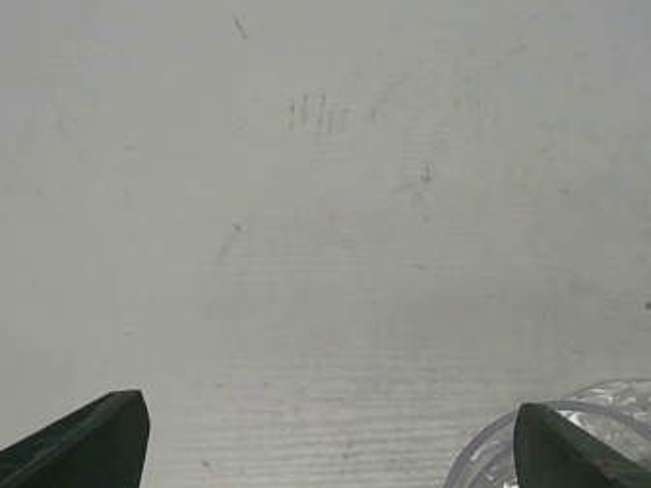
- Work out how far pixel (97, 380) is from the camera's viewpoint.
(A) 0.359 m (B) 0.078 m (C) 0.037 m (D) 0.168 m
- A
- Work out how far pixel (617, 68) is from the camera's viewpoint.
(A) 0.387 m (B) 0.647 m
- A
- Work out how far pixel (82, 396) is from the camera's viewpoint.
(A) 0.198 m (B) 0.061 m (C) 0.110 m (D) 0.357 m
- D
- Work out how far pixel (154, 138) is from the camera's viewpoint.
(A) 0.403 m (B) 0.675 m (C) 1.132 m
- A
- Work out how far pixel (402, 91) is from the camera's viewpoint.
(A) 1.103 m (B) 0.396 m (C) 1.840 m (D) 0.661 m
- B
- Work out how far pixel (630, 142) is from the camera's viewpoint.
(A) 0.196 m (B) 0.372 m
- B
